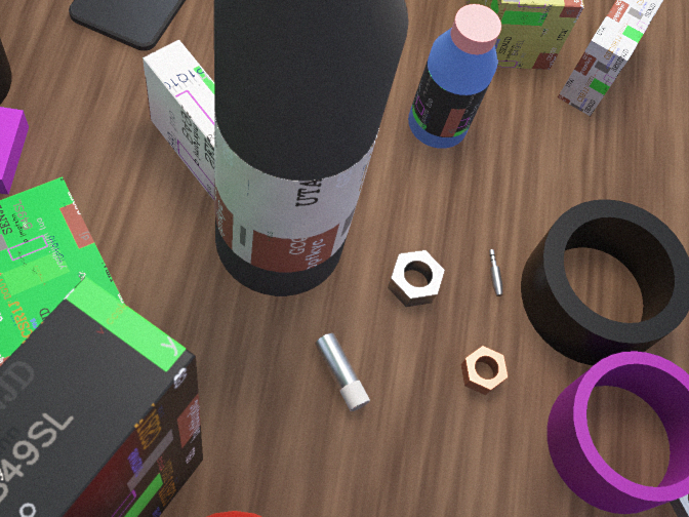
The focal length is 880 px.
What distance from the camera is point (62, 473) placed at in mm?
330

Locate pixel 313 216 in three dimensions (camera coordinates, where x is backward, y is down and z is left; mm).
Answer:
(-487, -23, 17)

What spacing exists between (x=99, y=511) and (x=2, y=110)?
0.33 m

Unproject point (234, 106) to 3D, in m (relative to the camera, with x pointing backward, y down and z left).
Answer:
(-0.413, -0.071, 0.052)

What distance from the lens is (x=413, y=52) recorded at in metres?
0.69

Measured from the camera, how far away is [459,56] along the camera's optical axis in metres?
0.57

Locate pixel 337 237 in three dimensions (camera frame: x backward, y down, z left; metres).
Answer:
(-0.537, -0.013, 0.004)

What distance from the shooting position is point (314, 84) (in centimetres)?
37.6

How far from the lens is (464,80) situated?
1.900 ft

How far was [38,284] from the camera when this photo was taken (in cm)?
54.7

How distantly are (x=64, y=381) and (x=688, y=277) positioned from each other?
16.20 inches

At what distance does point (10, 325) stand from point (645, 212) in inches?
16.42

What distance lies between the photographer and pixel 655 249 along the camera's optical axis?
1.949ft

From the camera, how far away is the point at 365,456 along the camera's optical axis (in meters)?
0.55

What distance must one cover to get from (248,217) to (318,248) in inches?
2.11

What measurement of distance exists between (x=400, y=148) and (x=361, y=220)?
68mm

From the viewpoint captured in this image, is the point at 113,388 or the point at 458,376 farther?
the point at 458,376

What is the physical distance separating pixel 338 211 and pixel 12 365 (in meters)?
0.21

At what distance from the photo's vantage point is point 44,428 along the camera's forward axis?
0.34 meters
